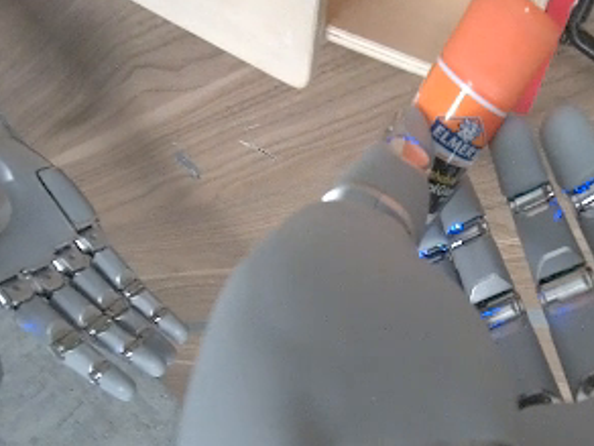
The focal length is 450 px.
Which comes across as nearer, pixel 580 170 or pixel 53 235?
pixel 580 170

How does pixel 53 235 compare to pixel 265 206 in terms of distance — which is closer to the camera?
pixel 53 235

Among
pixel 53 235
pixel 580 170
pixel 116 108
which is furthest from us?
pixel 116 108

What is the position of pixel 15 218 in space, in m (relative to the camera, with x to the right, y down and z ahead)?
(-0.186, 0.002, 0.374)

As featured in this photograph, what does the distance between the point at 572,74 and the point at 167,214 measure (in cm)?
46.1

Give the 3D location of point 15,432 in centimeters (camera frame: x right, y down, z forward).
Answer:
(-41.8, 30.3, 79.3)

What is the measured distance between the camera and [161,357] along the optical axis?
378 millimetres

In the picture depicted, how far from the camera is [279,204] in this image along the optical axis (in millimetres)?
462

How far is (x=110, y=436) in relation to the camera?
87.0 cm

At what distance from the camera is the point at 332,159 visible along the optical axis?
392 millimetres

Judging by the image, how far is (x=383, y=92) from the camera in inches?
13.05

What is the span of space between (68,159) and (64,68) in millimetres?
131

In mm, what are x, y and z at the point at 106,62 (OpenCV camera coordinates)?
(-163, -130, 492)

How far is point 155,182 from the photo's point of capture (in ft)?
1.843

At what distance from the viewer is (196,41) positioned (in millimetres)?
413

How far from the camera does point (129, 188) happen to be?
1.967 ft

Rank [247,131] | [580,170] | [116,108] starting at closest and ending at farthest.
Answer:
[580,170], [247,131], [116,108]

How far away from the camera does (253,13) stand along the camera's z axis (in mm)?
210

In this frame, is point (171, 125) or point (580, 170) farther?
point (171, 125)

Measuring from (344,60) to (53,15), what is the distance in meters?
0.295

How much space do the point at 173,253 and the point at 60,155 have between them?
16.2cm

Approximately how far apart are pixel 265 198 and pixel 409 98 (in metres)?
0.192

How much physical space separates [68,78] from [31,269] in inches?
9.45
